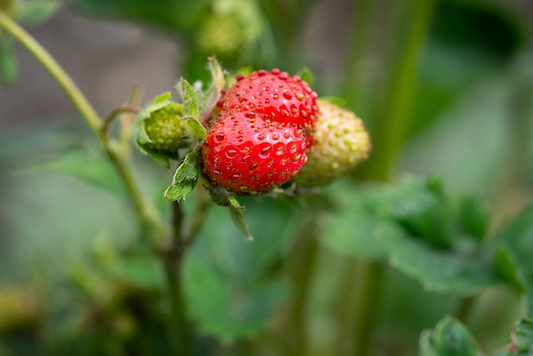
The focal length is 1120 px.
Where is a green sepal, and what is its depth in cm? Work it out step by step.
Location: (212, 89)
Opposite edges: (204, 122), (217, 61)
Apparent size = √((217 - 204)² + (122 - 61)²) = 62 px
Physical size ≈ 1.2 cm
Depth = focal length · physical size / apparent size = 1120 · 1.2 / 62 = 21.7 cm
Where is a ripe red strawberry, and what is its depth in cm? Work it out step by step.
Location: (252, 152)
Opposite edges: (202, 153), (305, 150)
Apparent size = √((305 - 202)² + (153 - 150)²) = 103 px
Physical size ≈ 1.9 cm
Depth = focal length · physical size / apparent size = 1120 · 1.9 / 103 = 20.7 cm
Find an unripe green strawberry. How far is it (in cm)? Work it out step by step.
Location: (334, 146)
Opposite edges: (315, 186), (351, 112)
Apparent size = √((351 - 315)² + (186 - 112)²) = 82 px
Physical size ≈ 1.7 cm
Depth = focal length · physical size / apparent size = 1120 · 1.7 / 82 = 23.2 cm
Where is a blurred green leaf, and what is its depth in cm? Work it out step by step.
Location: (237, 271)
Opposite edges: (212, 334), (269, 199)
Apparent size = √((269 - 212)² + (334 - 199)²) = 147 px
Physical size ≈ 4.3 cm
Depth = focal length · physical size / apparent size = 1120 · 4.3 / 147 = 32.8 cm
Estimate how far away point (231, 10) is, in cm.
34.2
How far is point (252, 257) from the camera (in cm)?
33.2
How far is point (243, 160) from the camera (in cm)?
21.2
